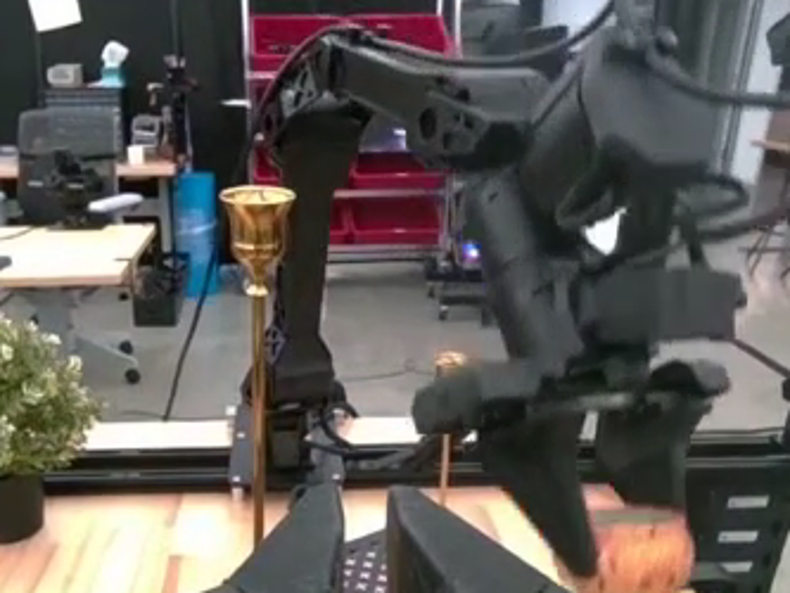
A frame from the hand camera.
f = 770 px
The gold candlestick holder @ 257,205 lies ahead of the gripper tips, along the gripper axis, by 9.3 in.
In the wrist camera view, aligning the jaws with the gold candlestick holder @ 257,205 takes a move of 1.1 in left and 0.8 in up.
